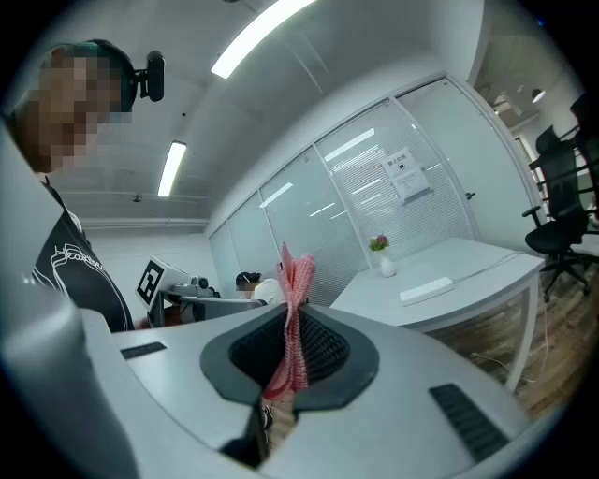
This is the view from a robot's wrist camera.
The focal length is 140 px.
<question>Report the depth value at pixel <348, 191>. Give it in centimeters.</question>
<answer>151.1 centimeters</answer>
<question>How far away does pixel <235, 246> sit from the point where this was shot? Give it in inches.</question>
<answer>112.1 inches</answer>
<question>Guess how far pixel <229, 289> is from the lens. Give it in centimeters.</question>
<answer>311.4 centimeters</answer>
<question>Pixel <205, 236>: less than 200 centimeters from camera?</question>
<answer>no</answer>
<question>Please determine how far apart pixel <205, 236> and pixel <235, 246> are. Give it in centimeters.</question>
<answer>164.0 centimeters</answer>
